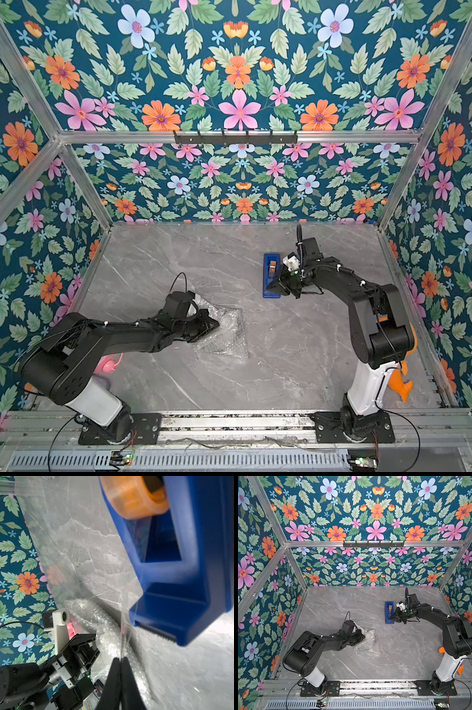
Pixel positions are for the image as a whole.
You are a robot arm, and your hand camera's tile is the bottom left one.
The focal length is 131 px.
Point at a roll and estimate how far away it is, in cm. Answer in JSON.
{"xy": [136, 498], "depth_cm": 6.1}
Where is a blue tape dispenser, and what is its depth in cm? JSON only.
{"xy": [208, 573], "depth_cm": 7.2}
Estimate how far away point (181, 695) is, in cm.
18.3
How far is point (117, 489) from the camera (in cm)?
6.5
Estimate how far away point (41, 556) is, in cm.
56.2
